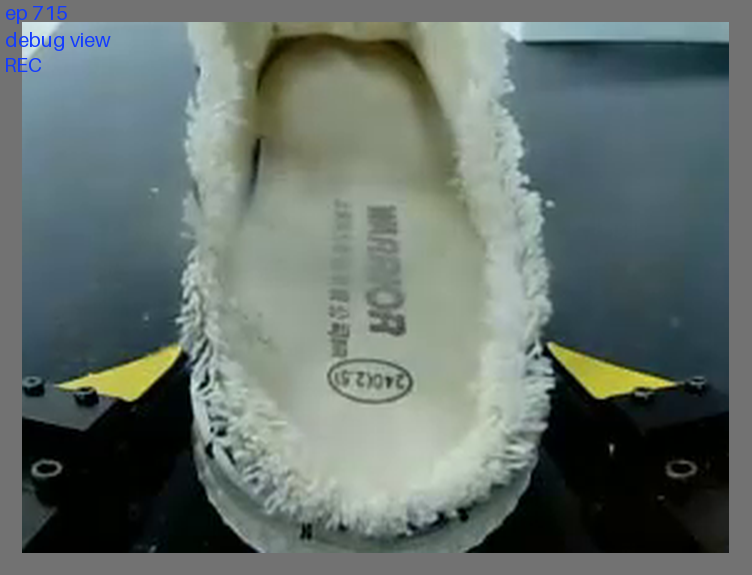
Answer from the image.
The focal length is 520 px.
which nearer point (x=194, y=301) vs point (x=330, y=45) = point (x=194, y=301)
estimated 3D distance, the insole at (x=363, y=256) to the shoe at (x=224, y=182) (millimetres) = 38
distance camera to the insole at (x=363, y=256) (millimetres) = 128
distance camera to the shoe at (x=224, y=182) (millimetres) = 110
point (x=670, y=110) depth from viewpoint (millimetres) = 264
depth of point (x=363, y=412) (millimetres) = 102
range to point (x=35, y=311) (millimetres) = 145
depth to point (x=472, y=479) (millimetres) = 80
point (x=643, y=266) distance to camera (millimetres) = 170
